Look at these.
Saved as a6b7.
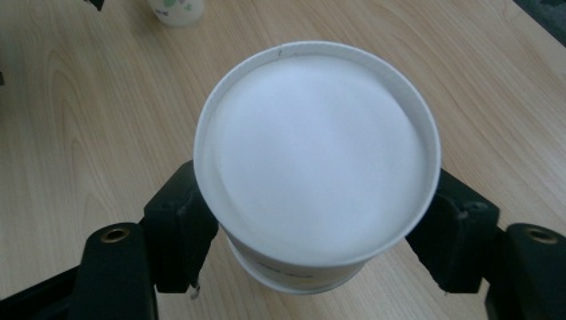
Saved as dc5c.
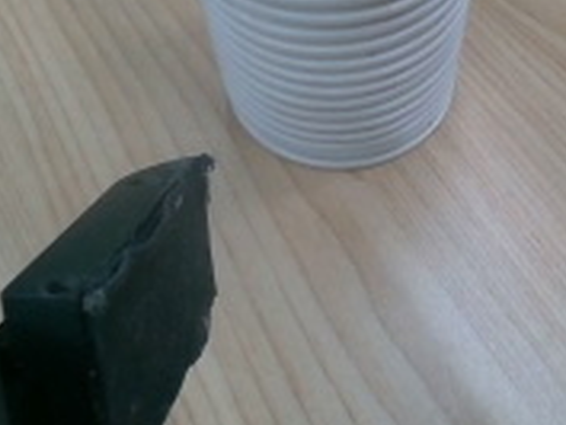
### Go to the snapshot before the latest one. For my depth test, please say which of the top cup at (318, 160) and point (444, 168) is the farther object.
point (444, 168)

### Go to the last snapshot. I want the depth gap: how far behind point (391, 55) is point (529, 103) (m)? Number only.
0.046

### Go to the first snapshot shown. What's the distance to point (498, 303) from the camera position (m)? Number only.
0.065

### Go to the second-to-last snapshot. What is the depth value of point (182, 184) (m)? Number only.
0.079

